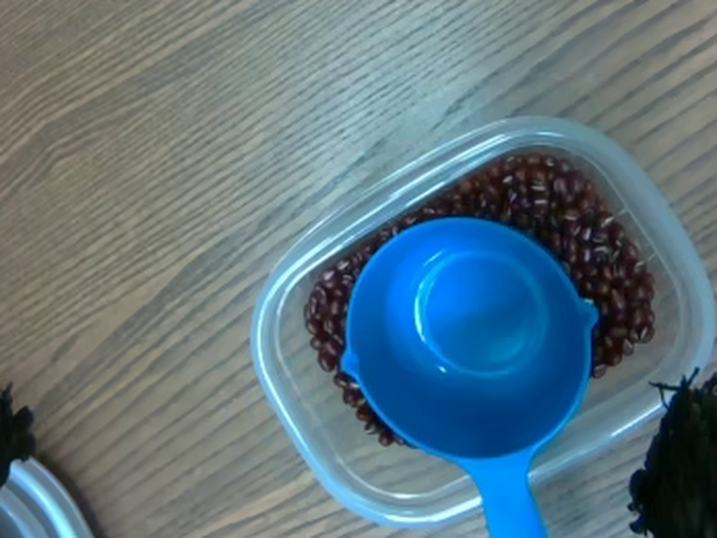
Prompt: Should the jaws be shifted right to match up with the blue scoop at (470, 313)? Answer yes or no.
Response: yes

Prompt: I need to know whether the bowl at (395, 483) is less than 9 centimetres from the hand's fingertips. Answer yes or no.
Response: no

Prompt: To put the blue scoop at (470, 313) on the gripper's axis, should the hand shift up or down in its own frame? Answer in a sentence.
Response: In the tool frame, the vertical direction toward the blue scoop at (470, 313) is down.

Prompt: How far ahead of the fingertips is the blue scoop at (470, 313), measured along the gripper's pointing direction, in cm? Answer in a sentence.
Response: The approach-axis offset between the TCP and the blue scoop at (470, 313) is 15.3 centimetres.

